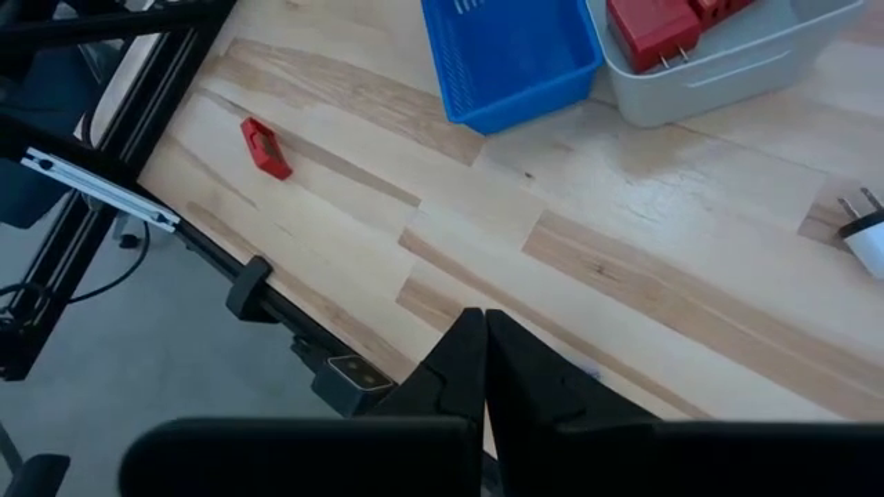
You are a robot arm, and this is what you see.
Which way, right or left, must a person slide the white plug in this image to put it in line with the gripper?
=> Left
To put the white plug where the red block at (655,25) is, should it go right or left in the photo?
=> Left
To get the white plug onto the red block at (655,25), is the required image direction down or up?
=> Up
